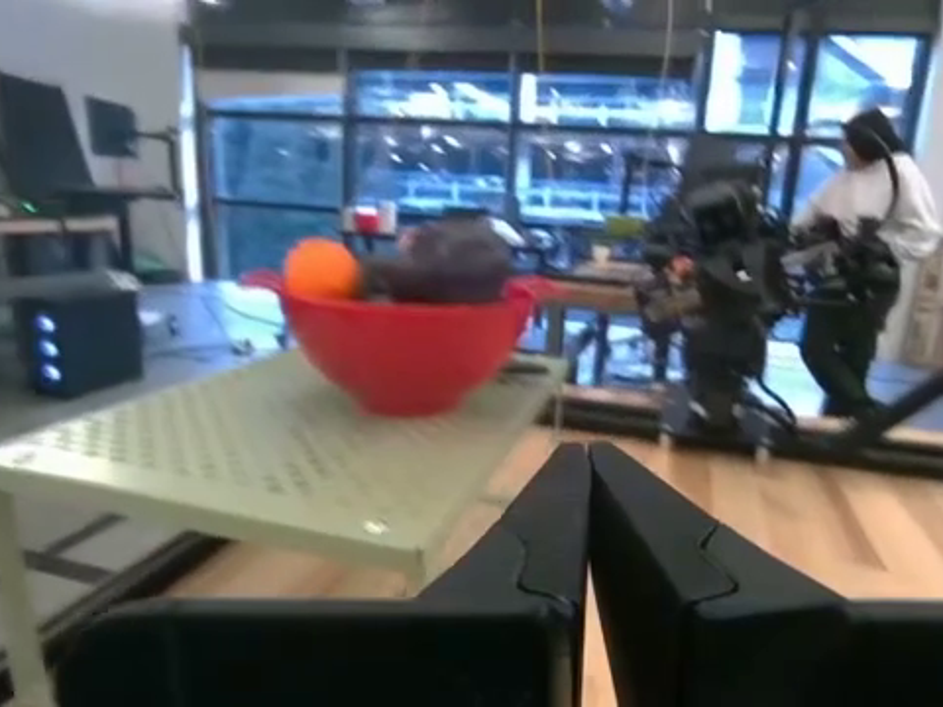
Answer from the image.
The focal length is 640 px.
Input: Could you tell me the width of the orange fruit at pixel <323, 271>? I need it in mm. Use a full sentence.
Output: The orange fruit at pixel <323, 271> has a width of 42 mm.
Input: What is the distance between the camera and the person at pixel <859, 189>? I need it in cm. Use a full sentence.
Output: The distance from the camera to the person at pixel <859, 189> is 250.4 cm.
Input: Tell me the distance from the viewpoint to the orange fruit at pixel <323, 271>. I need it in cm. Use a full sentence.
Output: Seen from the camera, the orange fruit at pixel <323, 271> lies at a depth of 35.3 cm.
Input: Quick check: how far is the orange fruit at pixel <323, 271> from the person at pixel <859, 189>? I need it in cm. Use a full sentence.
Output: The orange fruit at pixel <323, 271> and the person at pixel <859, 189> sit about 263.9 cm from each other.
